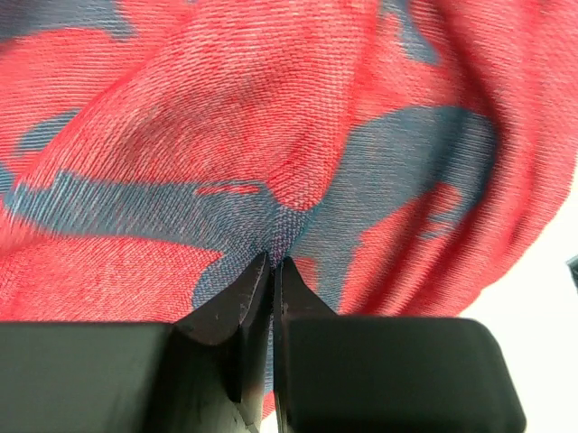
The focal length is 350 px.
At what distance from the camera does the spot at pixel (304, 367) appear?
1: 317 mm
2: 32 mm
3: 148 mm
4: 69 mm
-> 2
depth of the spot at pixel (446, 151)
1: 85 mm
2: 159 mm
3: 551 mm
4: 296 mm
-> 2
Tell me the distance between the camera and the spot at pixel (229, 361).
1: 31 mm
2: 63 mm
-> 2
